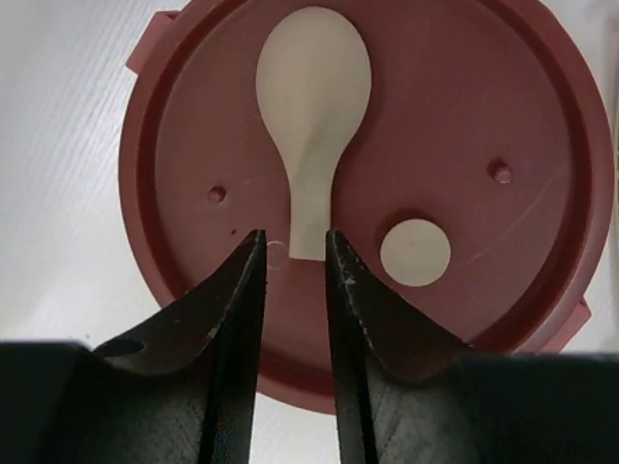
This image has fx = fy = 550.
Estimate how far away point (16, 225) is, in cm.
36.4
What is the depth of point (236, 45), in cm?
16.6
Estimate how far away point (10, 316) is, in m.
0.375
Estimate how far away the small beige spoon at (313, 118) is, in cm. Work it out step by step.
Actual size ≈ 7.6 cm
Edge pixels: (313, 7), (313, 259)
Size in pixels = 259 - 7 = 252 px
Depth = focal length · actual size / size in pixels = 550 · 7.6 / 252 = 16.6 cm
